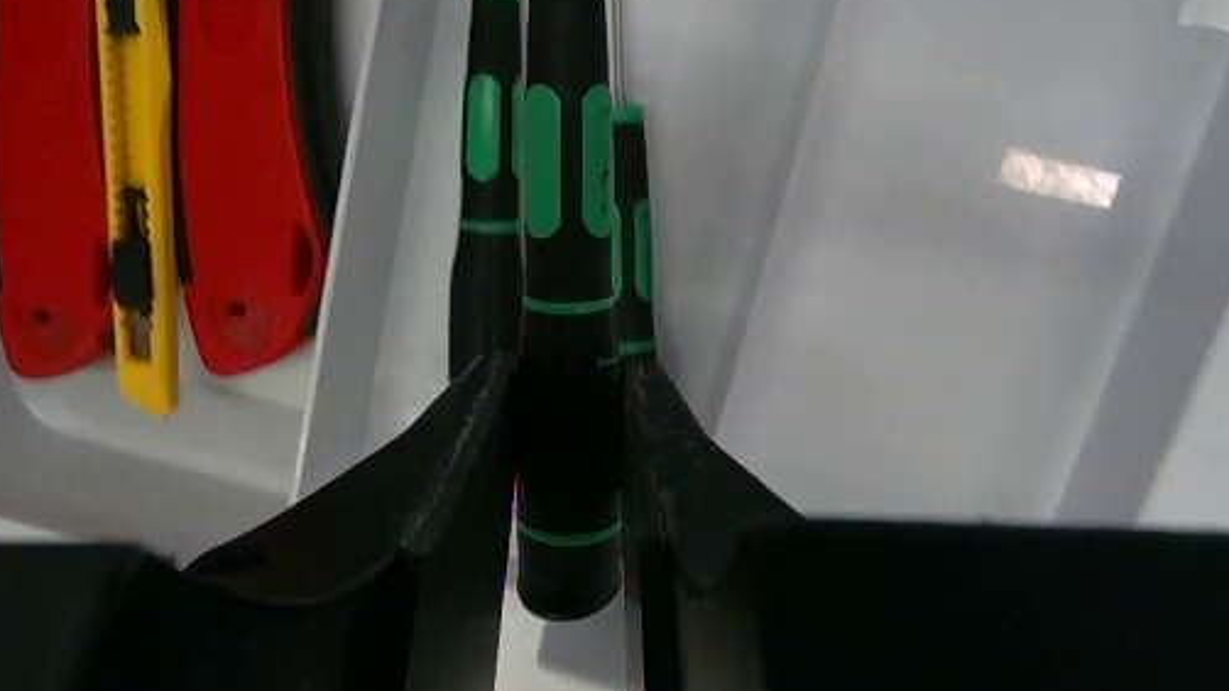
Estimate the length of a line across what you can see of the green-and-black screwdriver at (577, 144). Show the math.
Physical span ≈ 1.2 cm
Endpoints: (522, 144), (610, 144)
Apparent span = 610 − 522 = 88 px
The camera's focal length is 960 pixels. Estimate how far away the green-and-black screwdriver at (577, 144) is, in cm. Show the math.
Depth = focal length × physical span ÷ apparent span = 960 × 1.2 ÷ 88 = 13.1 cm
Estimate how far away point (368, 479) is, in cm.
9.5
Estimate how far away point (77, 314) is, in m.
0.211
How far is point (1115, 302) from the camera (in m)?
0.194
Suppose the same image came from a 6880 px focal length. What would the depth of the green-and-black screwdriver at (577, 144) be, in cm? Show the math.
Depth = focal length × physical span ÷ apparent span = 6880 × 1.2 ÷ 88 = 93.8 cm
